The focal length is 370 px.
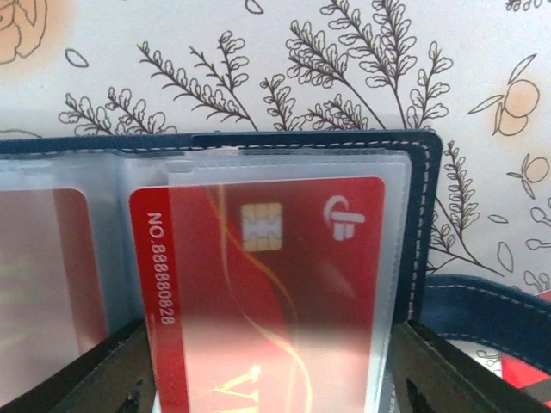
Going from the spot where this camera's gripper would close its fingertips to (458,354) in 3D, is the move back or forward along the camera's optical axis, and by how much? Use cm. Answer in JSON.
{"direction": "back", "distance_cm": 2.4}

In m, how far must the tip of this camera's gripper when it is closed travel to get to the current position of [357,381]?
0.023

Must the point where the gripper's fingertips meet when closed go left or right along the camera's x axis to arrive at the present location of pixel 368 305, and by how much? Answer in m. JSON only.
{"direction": "right", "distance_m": 0.021}

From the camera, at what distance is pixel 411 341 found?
8.2 cm

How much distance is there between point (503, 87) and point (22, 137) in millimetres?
110

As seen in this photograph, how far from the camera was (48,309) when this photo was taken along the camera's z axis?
0.261 feet

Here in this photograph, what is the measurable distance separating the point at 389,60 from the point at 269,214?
4.4 cm

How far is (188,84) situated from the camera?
79mm

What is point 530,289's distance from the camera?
113 mm

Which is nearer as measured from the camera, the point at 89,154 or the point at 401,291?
the point at 89,154

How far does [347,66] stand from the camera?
83mm

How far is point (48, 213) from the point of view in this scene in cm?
7.3

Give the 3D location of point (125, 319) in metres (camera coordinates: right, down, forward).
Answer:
(-0.034, 0.026, 0.084)

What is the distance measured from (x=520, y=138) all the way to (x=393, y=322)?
57mm

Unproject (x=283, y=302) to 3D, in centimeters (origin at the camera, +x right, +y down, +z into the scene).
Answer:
(0.2, 2.2, 8.4)

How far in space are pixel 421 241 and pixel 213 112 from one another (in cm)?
6.3

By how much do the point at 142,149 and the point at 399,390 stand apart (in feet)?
0.274

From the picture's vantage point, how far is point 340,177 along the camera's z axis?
0.076 m

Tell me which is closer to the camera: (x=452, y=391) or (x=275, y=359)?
(x=452, y=391)

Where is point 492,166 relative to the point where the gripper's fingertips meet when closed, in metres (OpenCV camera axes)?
(0.056, -0.045, 0.001)

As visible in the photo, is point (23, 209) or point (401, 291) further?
point (401, 291)

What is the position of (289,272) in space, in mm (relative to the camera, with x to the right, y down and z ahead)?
(3, 14, 82)

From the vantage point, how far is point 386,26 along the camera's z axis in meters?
0.081

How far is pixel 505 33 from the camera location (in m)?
0.085

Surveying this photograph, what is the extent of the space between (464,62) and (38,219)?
3.90 inches
